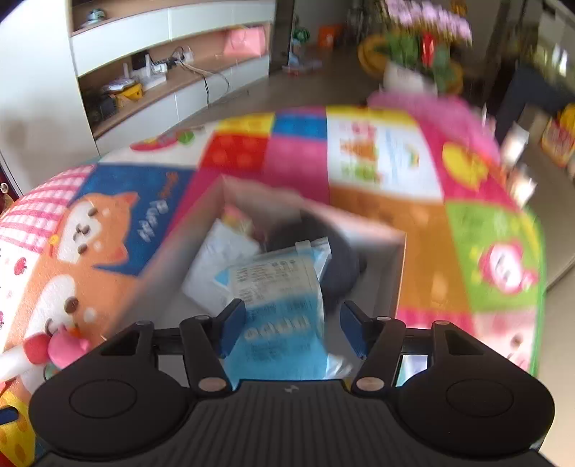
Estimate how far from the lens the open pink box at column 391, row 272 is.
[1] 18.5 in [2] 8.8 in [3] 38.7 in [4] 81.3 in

2

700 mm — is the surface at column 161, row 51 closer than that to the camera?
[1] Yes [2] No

2

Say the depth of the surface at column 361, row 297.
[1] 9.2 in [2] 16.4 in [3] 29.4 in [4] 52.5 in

1

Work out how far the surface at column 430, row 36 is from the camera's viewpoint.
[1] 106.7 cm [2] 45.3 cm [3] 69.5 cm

3

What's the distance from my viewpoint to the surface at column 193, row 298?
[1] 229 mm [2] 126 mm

1

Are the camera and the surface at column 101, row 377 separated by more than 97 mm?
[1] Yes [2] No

2

